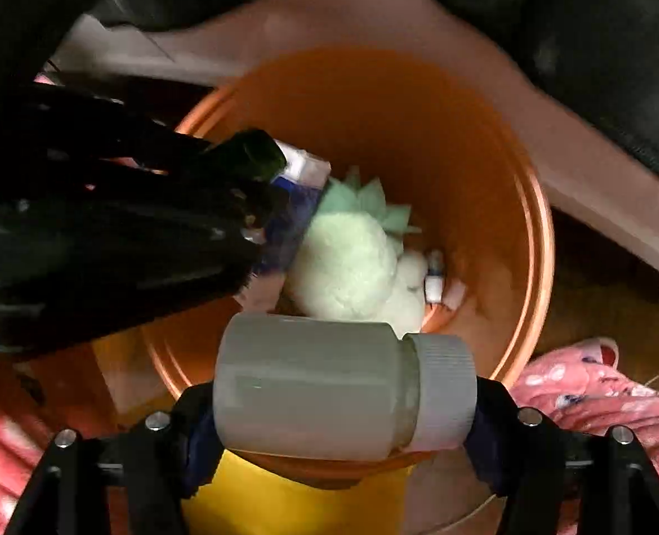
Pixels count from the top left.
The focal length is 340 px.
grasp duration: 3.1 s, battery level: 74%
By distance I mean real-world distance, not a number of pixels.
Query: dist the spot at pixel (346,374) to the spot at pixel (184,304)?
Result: 1.6 inches
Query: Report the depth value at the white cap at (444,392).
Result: 3.2 inches
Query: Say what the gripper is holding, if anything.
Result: It is holding a translucent whitish bottle with a ribbed white cap.
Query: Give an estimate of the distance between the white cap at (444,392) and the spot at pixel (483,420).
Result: 0.6 inches
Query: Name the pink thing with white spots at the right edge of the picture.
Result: A piece of patterned fabric
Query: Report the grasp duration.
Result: 3.1 s
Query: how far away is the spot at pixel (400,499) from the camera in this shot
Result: 11.4 inches
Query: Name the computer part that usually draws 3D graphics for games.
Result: The graphics card (GPU)
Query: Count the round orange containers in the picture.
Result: Just one
